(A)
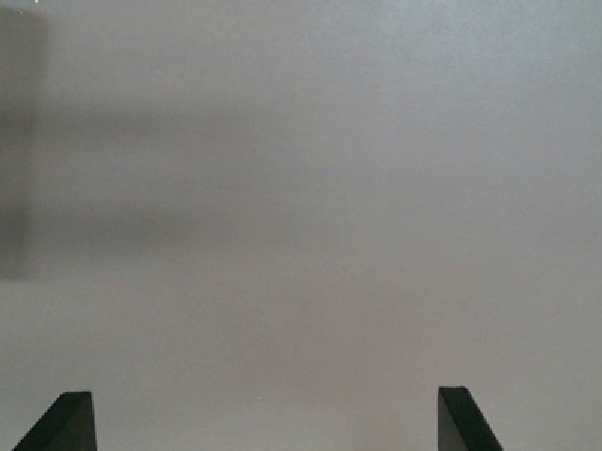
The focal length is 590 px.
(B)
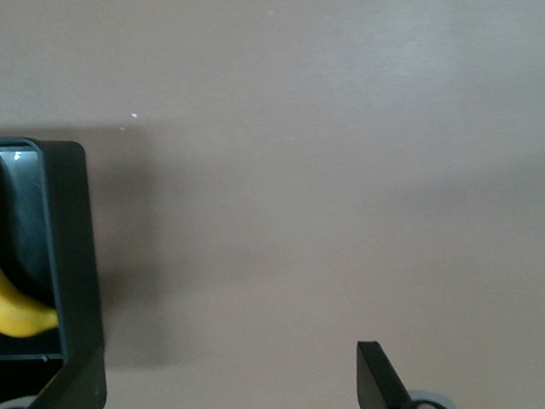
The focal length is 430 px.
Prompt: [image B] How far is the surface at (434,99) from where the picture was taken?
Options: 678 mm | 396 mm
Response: 396 mm

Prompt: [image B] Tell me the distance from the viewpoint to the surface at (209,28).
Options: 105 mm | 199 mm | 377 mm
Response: 377 mm

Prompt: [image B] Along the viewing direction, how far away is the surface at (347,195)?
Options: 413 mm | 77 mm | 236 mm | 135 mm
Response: 413 mm

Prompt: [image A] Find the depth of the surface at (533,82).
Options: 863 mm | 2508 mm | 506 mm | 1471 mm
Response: 506 mm

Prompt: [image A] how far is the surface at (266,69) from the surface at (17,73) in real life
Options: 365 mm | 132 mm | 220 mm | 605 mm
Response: 220 mm

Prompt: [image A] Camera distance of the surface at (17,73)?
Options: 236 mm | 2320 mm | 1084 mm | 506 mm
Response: 506 mm

